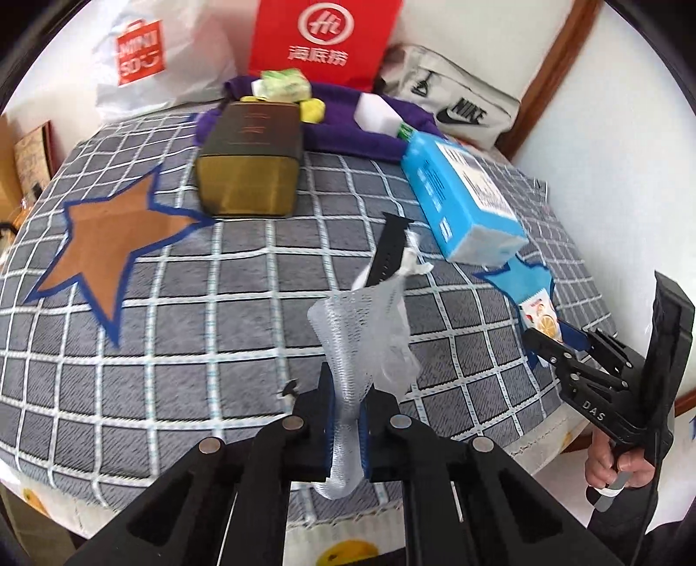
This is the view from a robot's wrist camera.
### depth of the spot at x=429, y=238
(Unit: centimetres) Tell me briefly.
Maybe 25.0 cm.

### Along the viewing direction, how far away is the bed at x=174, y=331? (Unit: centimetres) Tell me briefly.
Approximately 14.3 cm.

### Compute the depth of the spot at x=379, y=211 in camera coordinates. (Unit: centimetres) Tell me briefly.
Around 24.7 cm.

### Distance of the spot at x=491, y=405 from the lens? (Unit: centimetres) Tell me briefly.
Close to 17.6 cm.

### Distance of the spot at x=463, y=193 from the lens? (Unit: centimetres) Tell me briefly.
About 21.0 cm.

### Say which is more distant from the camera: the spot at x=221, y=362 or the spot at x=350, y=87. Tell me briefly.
The spot at x=350, y=87 sits farther back.

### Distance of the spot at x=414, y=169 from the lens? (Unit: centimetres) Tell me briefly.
Somewhere near 27.4 cm.

